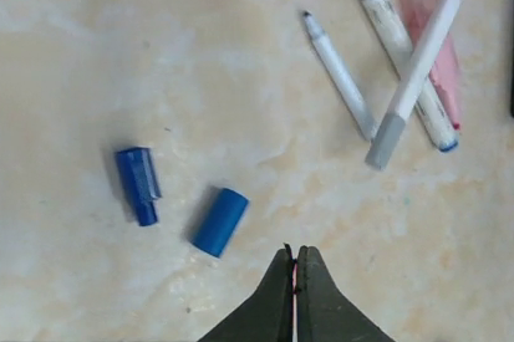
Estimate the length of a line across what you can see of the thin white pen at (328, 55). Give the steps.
Physical size: about 8.3 cm
Endpoints: (304, 11), (374, 136)
Size in the image = sqrt((374 - 304)^2 + (136 - 11)^2) = 143 px
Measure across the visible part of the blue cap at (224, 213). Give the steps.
Physical size: about 3.1 cm
Endpoints: (204, 251), (236, 193)
Size in the image = sqrt((236 - 204)^2 + (251 - 193)^2) = 66 px
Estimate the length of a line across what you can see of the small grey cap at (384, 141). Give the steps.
Physical size: about 3.1 cm
Endpoints: (373, 165), (397, 116)
Size in the image = sqrt((397 - 373)^2 + (165 - 116)^2) = 55 px
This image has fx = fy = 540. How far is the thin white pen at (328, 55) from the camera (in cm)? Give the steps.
Distance = focal length * physical size / size in the image = 540 * 8.3 / 143 = 31.3 cm
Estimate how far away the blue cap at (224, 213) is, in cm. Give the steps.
Distance = focal length * physical size / size in the image = 540 * 3.1 / 66 = 25.4 cm
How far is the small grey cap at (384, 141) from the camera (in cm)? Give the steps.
Distance = focal length * physical size / size in the image = 540 * 3.1 / 55 = 30.4 cm
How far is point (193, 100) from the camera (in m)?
0.249
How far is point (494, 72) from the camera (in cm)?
38.8
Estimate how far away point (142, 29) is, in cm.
23.2
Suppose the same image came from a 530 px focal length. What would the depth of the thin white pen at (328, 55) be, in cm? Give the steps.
Distance = focal length * physical size / size in the image = 530 * 8.3 / 143 = 30.8 cm
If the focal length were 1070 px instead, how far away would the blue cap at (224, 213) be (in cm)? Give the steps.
Distance = focal length * physical size / size in the image = 1070 * 3.1 / 66 = 50.3 cm
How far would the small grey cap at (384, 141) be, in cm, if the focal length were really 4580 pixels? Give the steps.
Distance = focal length * physical size / size in the image = 4580 * 3.1 / 55 = 258.1 cm
